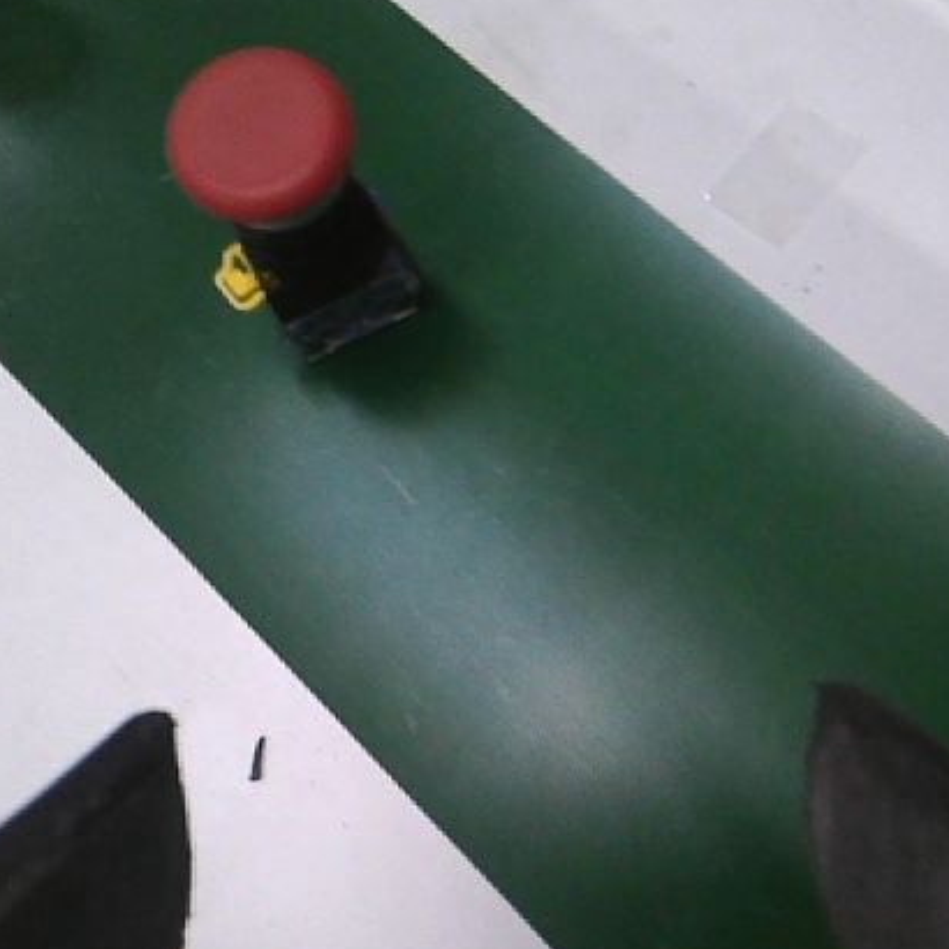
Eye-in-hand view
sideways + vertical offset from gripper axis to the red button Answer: Left: 44mm and up: 58mm.
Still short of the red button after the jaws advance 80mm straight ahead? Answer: Yes.
